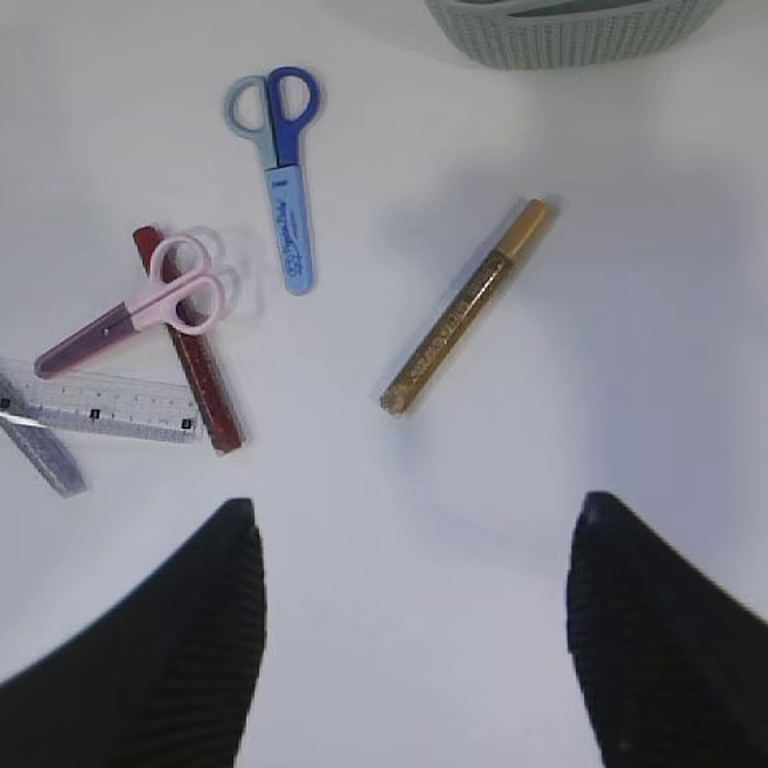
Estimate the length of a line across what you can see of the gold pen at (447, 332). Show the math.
Real size ≈ 13.0 cm
Opposite edges: (387, 411), (545, 205)
Apparent size = √((545 - 387)² + (411 - 205)²) = 260 px
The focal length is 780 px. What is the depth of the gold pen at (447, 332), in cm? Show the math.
Distance = focal length × real size / apparent size = 780 × 13.0 / 260 = 39.0 cm
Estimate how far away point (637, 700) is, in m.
0.090
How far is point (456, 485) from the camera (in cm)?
39.7
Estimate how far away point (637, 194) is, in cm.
39.3
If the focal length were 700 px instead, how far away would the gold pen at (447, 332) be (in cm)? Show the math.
Distance = focal length × real size / apparent size = 700 × 13.0 / 260 = 35.0 cm
